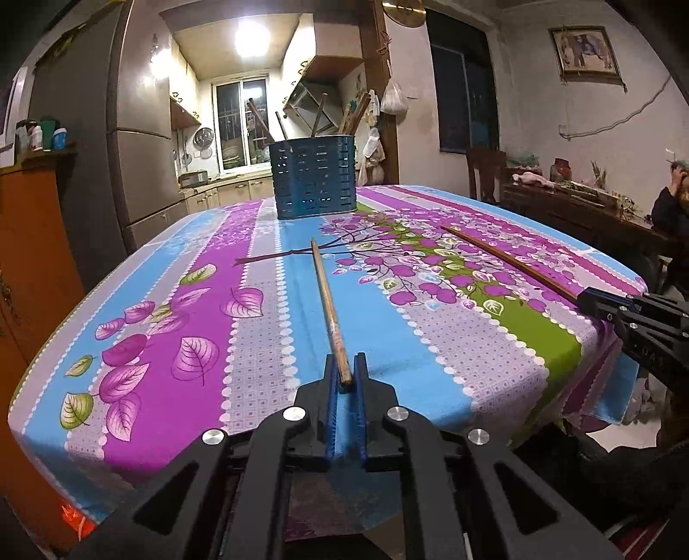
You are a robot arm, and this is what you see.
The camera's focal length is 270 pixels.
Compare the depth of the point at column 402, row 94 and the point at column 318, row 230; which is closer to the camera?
the point at column 318, row 230

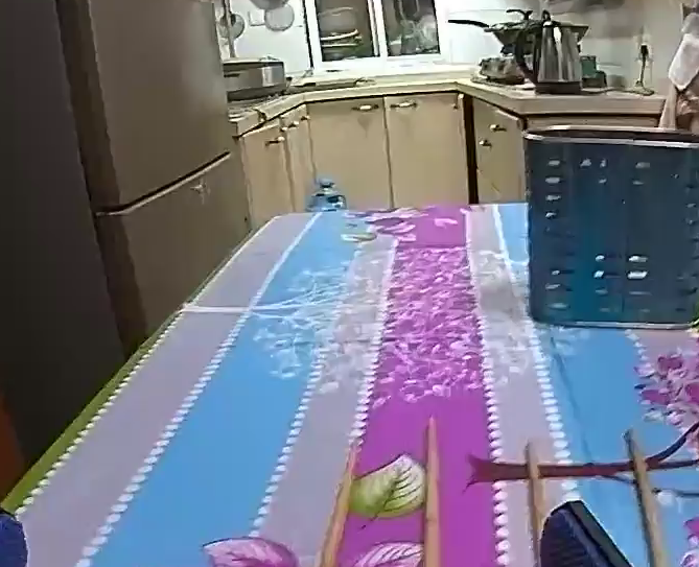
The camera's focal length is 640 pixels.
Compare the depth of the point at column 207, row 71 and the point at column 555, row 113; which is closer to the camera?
the point at column 207, row 71

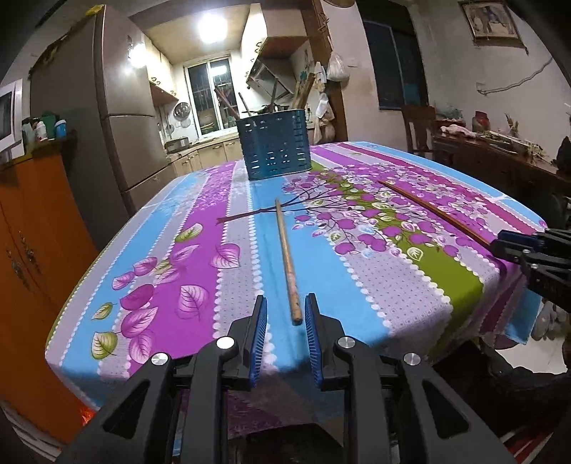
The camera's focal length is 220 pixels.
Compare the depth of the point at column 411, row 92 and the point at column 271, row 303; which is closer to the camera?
the point at column 271, row 303

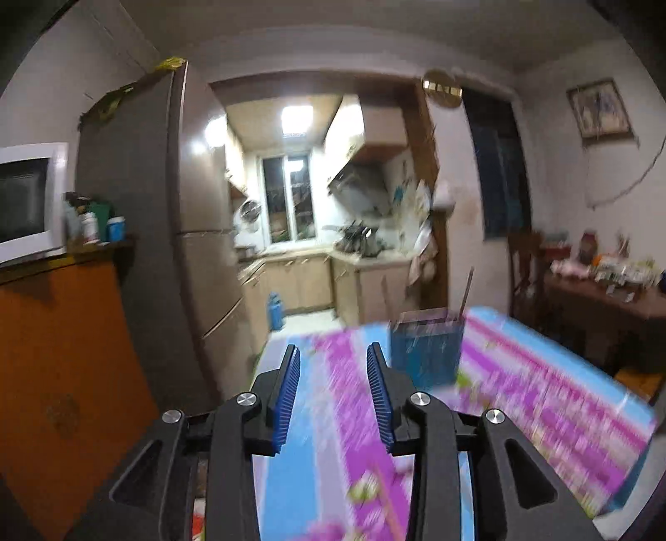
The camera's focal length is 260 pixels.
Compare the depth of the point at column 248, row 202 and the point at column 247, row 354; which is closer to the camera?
the point at column 247, row 354

